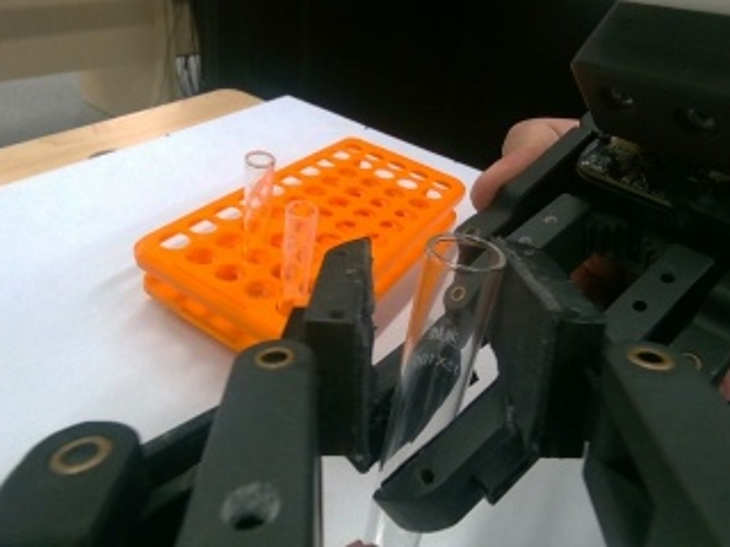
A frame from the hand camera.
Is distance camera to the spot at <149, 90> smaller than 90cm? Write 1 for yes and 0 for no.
0

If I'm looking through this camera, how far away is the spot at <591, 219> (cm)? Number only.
13.1

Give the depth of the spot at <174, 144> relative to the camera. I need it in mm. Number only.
498

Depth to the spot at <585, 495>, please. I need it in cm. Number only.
25.5

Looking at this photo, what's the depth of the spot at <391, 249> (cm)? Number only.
32.5

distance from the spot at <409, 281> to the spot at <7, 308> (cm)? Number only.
26.1

